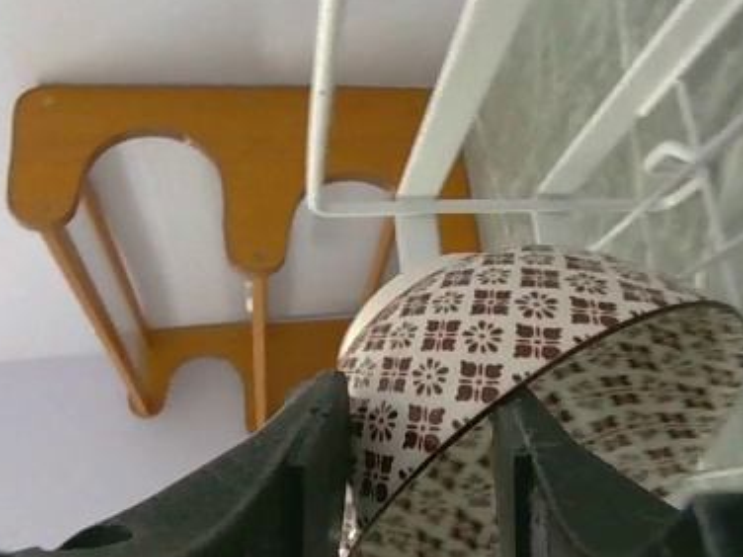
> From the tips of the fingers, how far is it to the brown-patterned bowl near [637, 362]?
It's 65 millimeters.
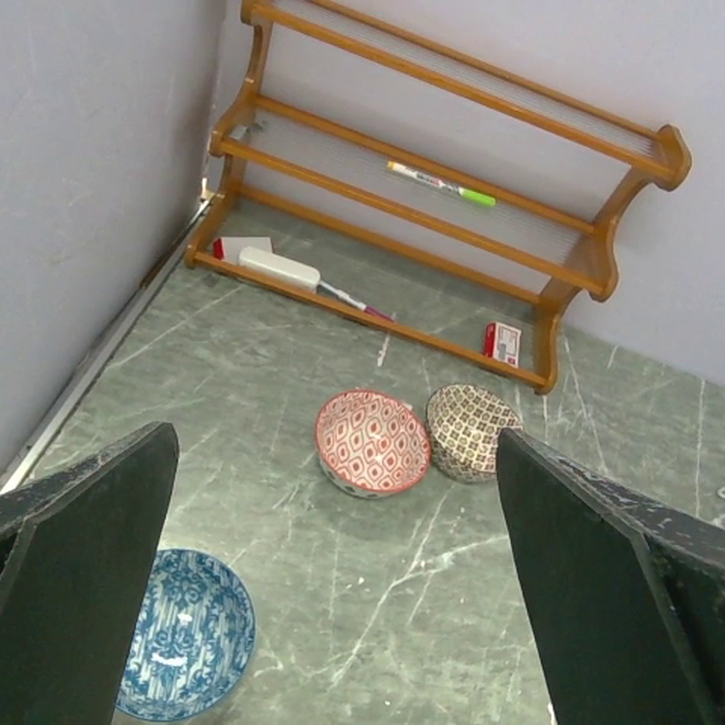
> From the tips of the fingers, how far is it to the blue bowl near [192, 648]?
It's 384 millimeters.
